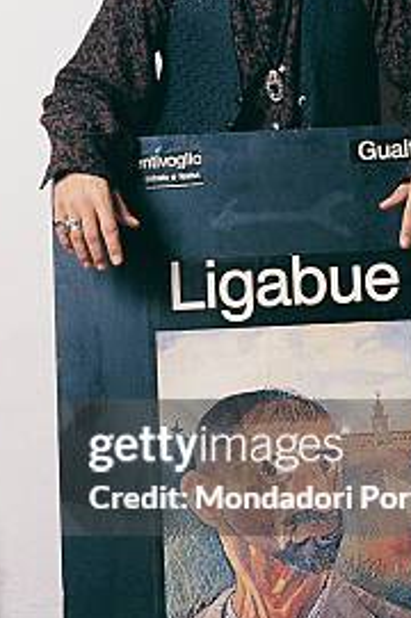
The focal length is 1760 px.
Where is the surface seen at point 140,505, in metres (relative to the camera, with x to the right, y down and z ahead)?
(-0.10, 0.30, 2.67)

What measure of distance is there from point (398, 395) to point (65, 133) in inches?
25.2

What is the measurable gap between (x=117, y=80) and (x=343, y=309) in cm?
53

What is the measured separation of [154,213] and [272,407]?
341mm

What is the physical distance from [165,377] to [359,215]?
379mm

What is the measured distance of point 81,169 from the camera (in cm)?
262

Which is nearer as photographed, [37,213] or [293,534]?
[293,534]

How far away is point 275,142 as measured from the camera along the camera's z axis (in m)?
2.61

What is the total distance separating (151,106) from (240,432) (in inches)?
22.5

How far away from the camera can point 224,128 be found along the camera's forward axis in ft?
9.26

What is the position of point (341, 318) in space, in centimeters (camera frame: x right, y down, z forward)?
(20, 1, 263)

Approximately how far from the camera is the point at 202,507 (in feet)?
8.74

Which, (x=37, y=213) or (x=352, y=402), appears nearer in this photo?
(x=352, y=402)

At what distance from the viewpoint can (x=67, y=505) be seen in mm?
2677

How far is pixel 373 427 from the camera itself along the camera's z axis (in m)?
2.64

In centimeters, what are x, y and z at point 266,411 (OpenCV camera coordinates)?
(9, 15, 265)

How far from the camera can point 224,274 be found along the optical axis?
2634 mm

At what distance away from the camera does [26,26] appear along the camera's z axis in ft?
10.6

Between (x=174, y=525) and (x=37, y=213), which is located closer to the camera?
(x=174, y=525)

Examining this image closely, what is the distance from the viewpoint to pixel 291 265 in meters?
2.62

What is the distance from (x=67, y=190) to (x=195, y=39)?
371 mm
